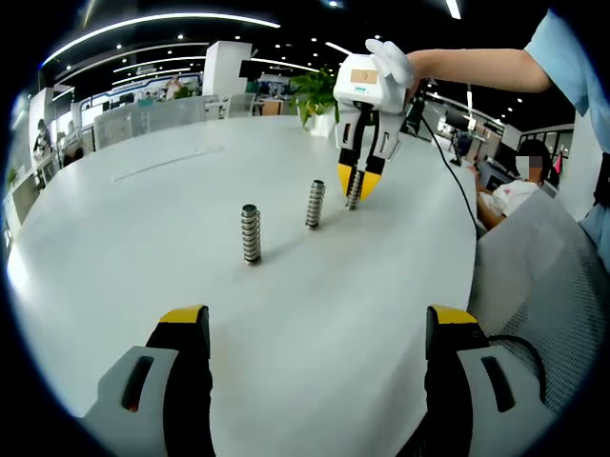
camera-to-point (473, 216) distance (centimeters) = 33.5
point (286, 362) camera distance (centimeters) = 11.0
line length point (156, 286) to point (440, 131) (centimeters) = 573.3
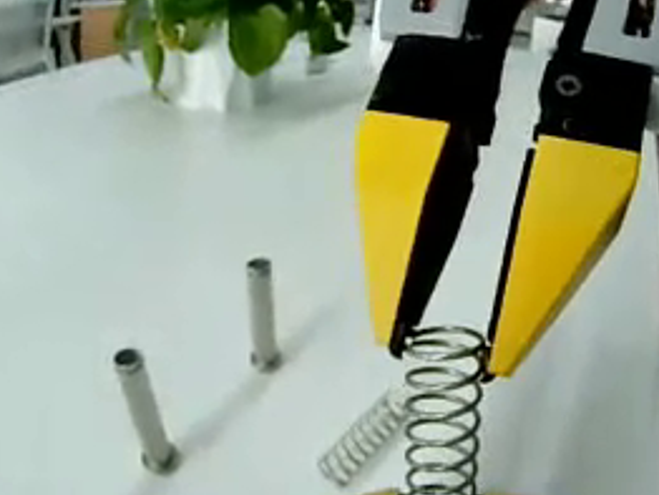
camera-to-point (345, 297) distance (centimeters) = 31.9
point (353, 277) camera distance (centimeters) = 33.9
line length point (365, 327) to point (353, 277) (centimeters) = 5.2
